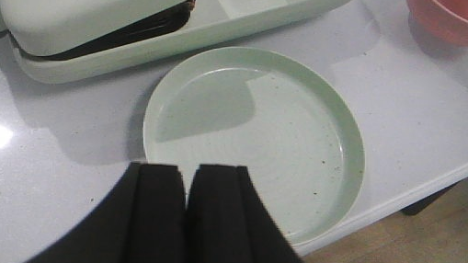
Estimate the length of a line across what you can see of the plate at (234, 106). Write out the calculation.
Actual size ≈ 18.6 cm
Edge pixels: (161, 80), (360, 188)
Apparent size = √((360 − 161)² + (188 − 80)²) = 226 px
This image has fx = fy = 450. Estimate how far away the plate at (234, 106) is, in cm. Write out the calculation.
Depth = focal length × actual size / apparent size = 450 × 18.6 / 226 = 37.0 cm
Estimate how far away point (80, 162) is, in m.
0.365
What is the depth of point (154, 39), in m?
0.368
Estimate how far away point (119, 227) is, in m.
0.085
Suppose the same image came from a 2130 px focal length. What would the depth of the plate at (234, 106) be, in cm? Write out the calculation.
Depth = focal length × actual size / apparent size = 2130 × 18.6 / 226 = 175.3 cm
